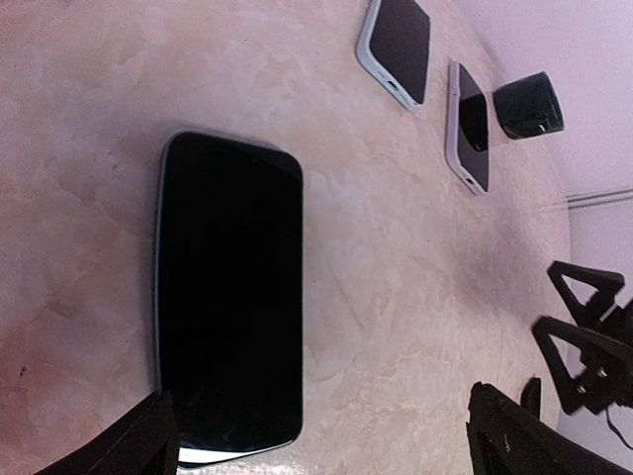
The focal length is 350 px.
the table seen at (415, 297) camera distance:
0.244 m
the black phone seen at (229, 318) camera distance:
0.143 m
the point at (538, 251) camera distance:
0.487 m
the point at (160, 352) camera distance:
0.123 m
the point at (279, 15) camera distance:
0.193 m
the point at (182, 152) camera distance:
0.137 m
